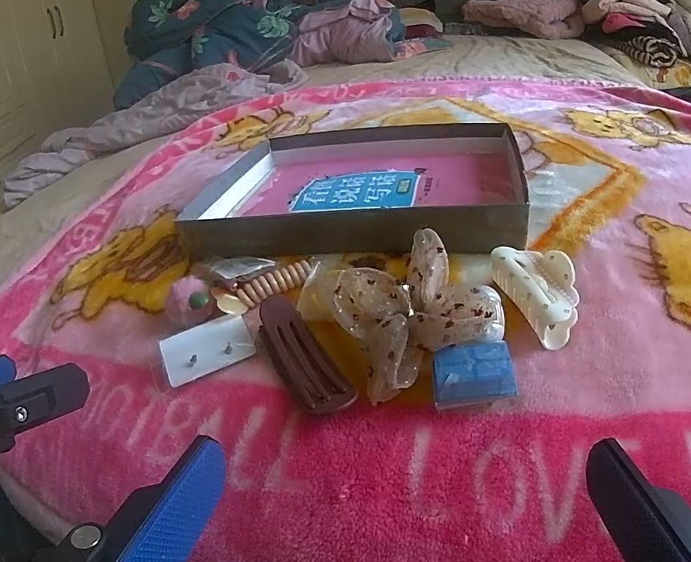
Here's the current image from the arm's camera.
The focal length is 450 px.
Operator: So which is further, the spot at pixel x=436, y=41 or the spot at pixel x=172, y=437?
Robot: the spot at pixel x=436, y=41
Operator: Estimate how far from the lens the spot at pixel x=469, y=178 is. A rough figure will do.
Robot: 44 cm
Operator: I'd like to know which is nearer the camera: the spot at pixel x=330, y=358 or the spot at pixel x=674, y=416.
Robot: the spot at pixel x=674, y=416
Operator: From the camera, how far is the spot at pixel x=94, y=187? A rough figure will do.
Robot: 80 cm
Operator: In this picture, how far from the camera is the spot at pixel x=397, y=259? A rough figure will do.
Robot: 34 cm
